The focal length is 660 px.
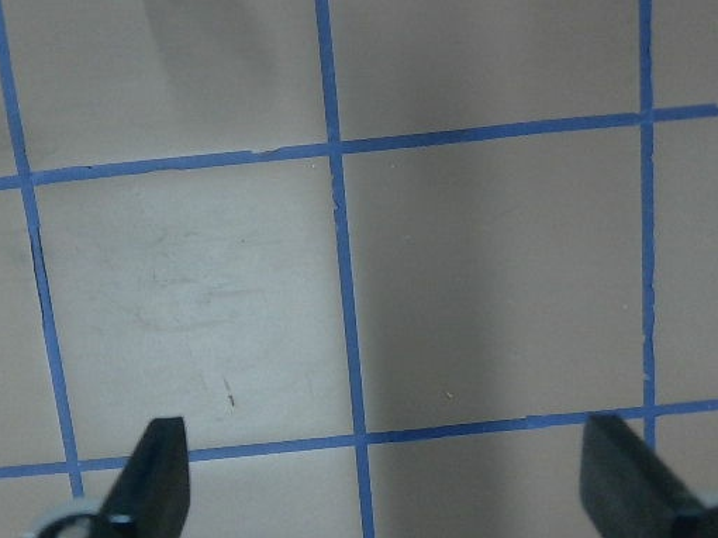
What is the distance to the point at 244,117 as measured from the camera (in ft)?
1.631

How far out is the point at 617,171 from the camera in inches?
20.35

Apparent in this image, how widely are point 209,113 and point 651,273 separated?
0.369 meters

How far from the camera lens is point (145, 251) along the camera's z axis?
1.681 ft

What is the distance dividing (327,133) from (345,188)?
0.044m

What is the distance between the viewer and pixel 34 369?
526mm

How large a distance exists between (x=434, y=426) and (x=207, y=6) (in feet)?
1.227

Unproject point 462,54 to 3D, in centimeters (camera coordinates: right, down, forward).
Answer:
(7.7, -16.1, 49.5)

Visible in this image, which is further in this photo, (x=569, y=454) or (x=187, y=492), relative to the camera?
(x=569, y=454)

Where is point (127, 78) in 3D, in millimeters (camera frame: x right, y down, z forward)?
(-174, -143, 488)

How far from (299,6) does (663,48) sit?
0.275 meters

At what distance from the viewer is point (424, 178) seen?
0.511 meters

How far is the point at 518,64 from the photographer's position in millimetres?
499

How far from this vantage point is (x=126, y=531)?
10.6 centimetres

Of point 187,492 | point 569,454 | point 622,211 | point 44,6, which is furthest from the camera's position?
point 569,454

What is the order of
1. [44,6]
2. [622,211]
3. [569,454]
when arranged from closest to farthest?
[44,6] < [622,211] < [569,454]

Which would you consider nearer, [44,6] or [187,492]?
[187,492]

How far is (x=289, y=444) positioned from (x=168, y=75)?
1.013 feet

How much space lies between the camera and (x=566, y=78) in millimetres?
502

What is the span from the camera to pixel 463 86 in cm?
50.0

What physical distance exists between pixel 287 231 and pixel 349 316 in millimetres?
84

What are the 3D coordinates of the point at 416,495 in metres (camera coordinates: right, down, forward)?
(0.048, 0.191, 0.560)
